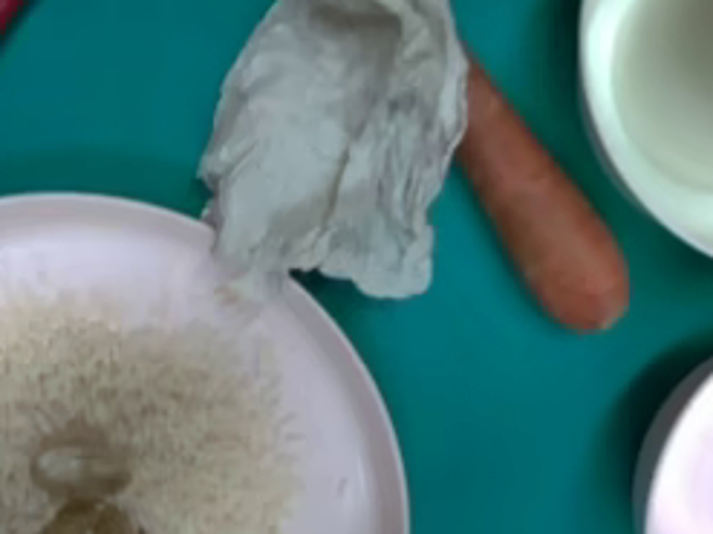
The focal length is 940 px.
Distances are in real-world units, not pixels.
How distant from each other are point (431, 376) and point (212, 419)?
6.5cm

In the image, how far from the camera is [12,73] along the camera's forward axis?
280mm

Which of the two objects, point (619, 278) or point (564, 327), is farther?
point (564, 327)

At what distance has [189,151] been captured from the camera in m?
0.281

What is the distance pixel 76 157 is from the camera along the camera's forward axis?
280 mm

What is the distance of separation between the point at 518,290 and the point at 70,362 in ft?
0.427

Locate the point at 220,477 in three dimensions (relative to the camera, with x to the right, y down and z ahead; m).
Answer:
(-0.039, 0.061, 0.271)

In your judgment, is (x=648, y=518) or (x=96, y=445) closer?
(x=648, y=518)

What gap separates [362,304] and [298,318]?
2.4 cm

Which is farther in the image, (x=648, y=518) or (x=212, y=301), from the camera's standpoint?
(x=212, y=301)

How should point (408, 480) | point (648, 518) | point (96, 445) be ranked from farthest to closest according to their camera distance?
point (408, 480), point (96, 445), point (648, 518)

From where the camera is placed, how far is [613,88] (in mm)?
236

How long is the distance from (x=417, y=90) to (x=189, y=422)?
0.112 m

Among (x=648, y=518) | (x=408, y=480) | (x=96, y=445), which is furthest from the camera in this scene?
(x=408, y=480)

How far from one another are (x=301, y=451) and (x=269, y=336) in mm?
36

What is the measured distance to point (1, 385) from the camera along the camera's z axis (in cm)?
26.4

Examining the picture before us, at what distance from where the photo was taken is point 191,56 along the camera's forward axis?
282 mm

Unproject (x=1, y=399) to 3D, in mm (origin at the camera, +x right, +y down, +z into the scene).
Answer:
(-96, 36, 262)

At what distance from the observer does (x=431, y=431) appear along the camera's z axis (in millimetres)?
281

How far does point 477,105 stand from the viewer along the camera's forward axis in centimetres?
26.0

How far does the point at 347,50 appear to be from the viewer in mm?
242

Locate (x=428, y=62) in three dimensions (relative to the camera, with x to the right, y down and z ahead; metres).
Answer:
(0.018, -0.049, 0.231)

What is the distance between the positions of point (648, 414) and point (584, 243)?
65 millimetres
